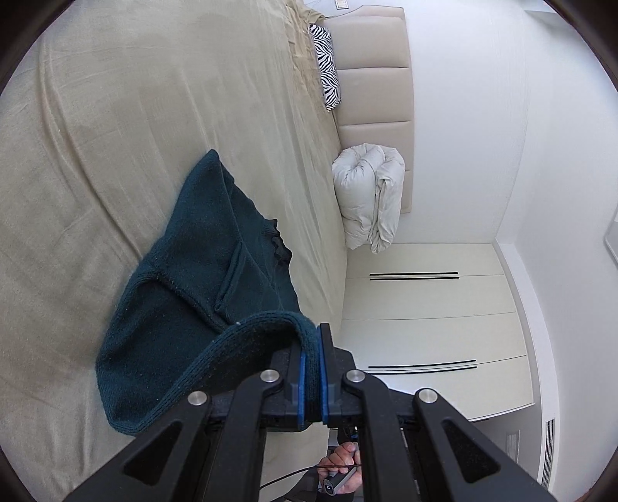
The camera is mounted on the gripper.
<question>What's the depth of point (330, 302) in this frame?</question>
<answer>104 centimetres, roughly.</answer>
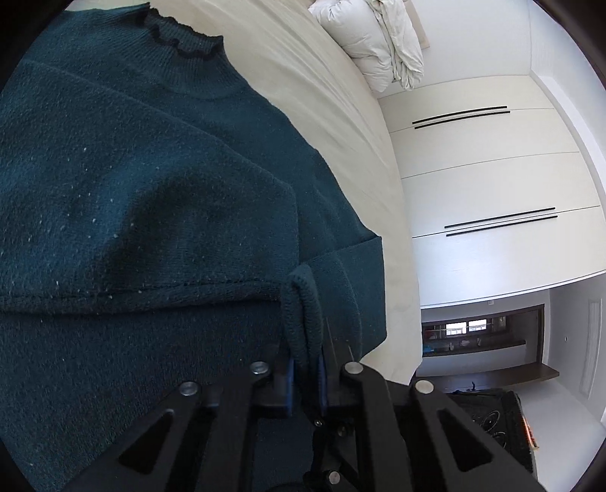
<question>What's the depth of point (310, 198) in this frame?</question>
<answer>23 centimetres, roughly.</answer>
